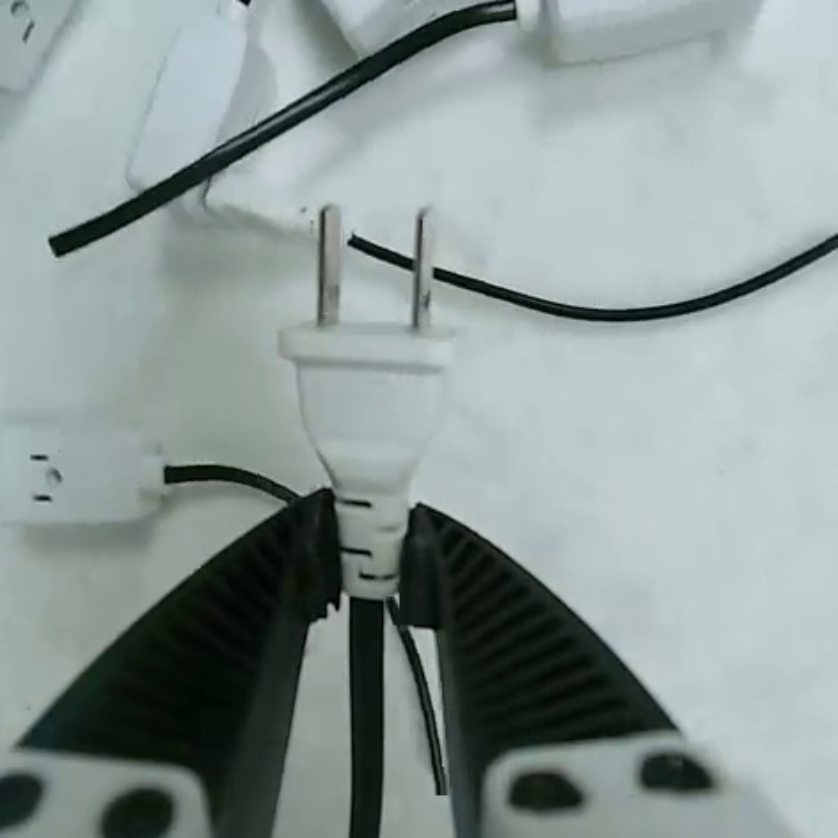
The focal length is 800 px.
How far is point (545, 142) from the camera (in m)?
0.210
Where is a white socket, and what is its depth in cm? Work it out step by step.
Location: (73, 478)
Endpoints: (83, 423), (83, 524)
Size in pixels = 524 - 423 = 101 px
True size ≈ 3.2 cm
Depth = focal length × true size / size in pixels = 800 × 3.2 / 101 = 25.3 cm
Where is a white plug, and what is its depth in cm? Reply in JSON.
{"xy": [364, 380], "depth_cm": 11.9}
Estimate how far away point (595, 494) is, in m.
0.208
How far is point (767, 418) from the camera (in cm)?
19.3
